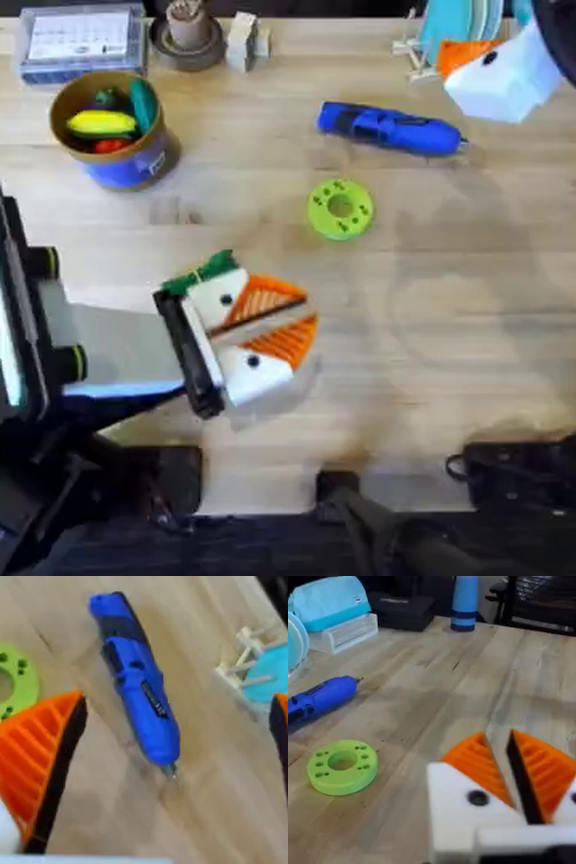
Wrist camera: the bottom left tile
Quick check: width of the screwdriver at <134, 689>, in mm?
56 mm
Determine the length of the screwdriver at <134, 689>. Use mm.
219 mm
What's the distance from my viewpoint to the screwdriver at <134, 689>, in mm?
470 mm
